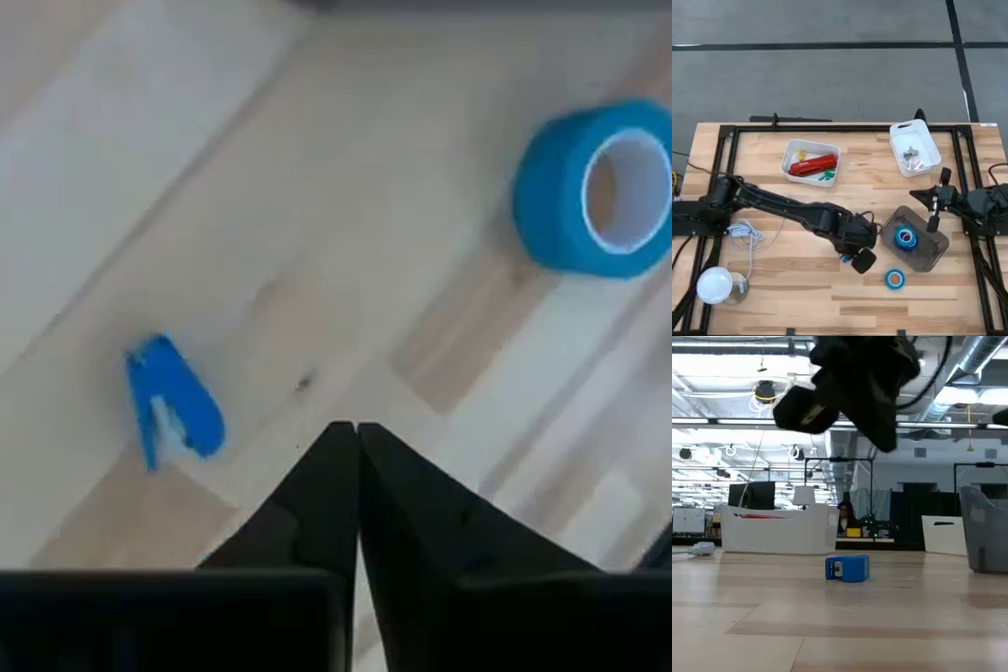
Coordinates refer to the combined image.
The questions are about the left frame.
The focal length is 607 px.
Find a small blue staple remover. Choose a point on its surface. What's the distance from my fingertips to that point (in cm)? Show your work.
Where the fingertips would meet: pixel (359, 448), depth ≈ 11.0 cm
Small blue staple remover: pixel (168, 404), depth ≈ 18.5 cm
Ahead = object depth - fingertip depth = 18.5 - 11.0 = 7.5 cm
Right of the fingertips ≈ -5.1 cm
Down from the fingertips ≈ 0.0 cm
Total distance = √(ahead² + right² + down²) = √(7.5² + (-5.1)² + 0.0²) = 9.1 cm
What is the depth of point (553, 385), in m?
0.25
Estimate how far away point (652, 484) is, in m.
0.28
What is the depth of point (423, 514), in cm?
7.0
